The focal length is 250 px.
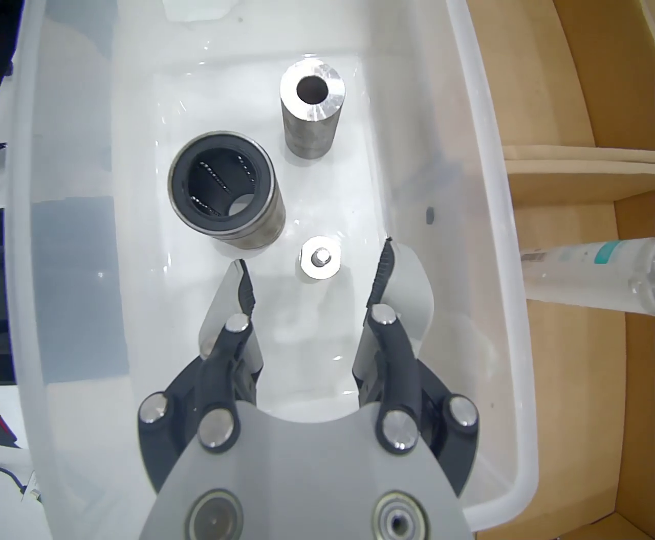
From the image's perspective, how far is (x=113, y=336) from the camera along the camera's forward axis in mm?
174

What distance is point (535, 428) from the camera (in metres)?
0.088

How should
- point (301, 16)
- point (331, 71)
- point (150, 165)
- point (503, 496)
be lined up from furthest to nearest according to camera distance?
point (150, 165) > point (301, 16) > point (331, 71) > point (503, 496)

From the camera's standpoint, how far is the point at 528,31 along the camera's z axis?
201 millimetres

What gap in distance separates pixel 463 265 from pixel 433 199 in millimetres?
41

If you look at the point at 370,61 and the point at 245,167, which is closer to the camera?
the point at 245,167

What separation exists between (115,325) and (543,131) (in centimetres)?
38.3

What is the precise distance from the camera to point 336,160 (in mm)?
191

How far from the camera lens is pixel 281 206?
0.151m

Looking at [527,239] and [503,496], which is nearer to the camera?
[503,496]

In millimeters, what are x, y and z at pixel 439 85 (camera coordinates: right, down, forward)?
(58, -83, 113)

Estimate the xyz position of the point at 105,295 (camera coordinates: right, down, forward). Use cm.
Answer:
(-15.9, 2.9, 17.5)

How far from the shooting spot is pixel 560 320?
0.189 meters

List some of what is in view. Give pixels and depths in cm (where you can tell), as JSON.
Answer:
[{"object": "black-lined bearing", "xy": [225, 200], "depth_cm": 17.3}, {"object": "clear bin", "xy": [491, 154]}, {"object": "steel sleeve", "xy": [313, 110], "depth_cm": 13.9}, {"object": "small metal stud", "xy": [320, 265], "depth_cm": 14.0}]

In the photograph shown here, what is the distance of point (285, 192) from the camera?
188mm

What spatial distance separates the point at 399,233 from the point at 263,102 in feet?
0.484

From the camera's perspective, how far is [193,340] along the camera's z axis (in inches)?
7.04

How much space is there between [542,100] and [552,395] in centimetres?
25.6
